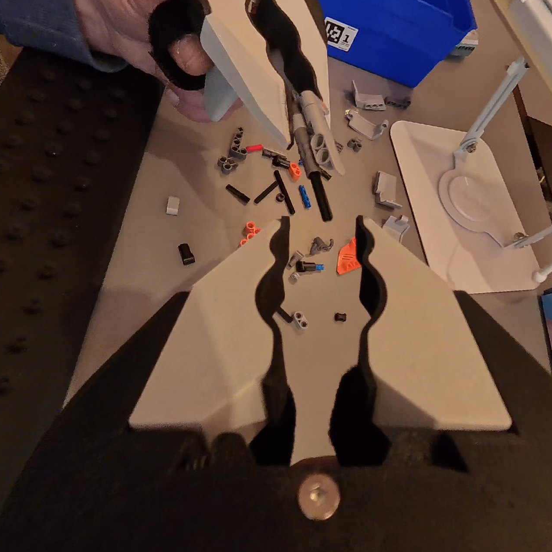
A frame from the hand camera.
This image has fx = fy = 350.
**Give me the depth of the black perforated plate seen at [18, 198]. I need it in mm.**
I'd say 247 millimetres.

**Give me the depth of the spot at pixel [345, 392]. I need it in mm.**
I'd say 276 millimetres.

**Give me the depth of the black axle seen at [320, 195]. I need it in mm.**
I'd say 149 millimetres.

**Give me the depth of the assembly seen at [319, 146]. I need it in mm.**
I'd say 149 millimetres.

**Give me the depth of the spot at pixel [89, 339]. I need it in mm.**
I'd say 248 millimetres.

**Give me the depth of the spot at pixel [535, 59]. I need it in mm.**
I'd say 248 millimetres.

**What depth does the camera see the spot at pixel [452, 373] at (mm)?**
Maybe 69 millimetres.

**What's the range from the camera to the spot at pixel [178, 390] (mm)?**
Around 73 millimetres.

